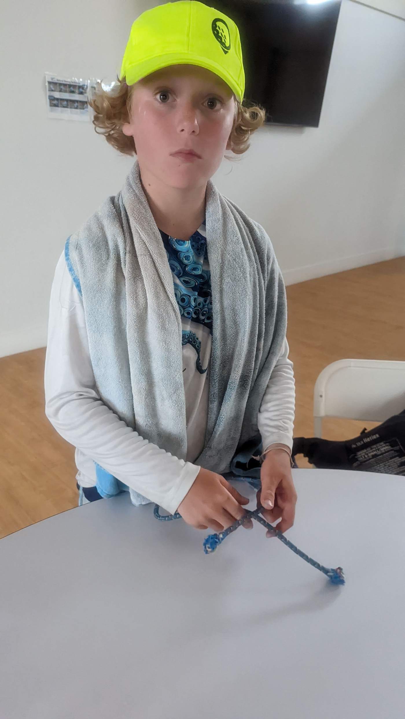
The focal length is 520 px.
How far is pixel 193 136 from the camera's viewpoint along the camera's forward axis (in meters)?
0.67

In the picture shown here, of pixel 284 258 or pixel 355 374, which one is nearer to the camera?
pixel 355 374

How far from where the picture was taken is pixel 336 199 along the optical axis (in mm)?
4273

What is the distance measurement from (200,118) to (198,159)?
49 millimetres

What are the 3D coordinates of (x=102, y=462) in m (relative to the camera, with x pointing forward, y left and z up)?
(0.72, 0.14, -0.14)

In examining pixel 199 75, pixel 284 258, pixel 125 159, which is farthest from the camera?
pixel 284 258

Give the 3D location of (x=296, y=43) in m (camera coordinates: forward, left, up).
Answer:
(3.23, -0.58, 1.95)

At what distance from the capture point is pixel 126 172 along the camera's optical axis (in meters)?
2.70

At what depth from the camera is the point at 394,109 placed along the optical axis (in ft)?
14.6

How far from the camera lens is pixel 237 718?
1.51ft

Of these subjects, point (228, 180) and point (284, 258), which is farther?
point (284, 258)

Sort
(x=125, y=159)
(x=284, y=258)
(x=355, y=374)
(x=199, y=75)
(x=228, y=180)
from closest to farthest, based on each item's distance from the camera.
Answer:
(x=199, y=75)
(x=355, y=374)
(x=125, y=159)
(x=228, y=180)
(x=284, y=258)

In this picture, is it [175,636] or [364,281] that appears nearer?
[175,636]

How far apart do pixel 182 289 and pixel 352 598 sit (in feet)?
1.55

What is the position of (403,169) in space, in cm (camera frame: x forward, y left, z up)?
(481, -185, 174)

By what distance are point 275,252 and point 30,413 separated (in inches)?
98.4

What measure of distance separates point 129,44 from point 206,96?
13 cm

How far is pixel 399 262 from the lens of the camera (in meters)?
5.01

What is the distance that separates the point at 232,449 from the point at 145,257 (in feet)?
1.12

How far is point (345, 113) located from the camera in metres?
3.99

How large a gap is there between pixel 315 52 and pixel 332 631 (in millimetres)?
3678

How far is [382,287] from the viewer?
415 centimetres

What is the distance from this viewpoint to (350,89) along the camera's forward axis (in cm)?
394
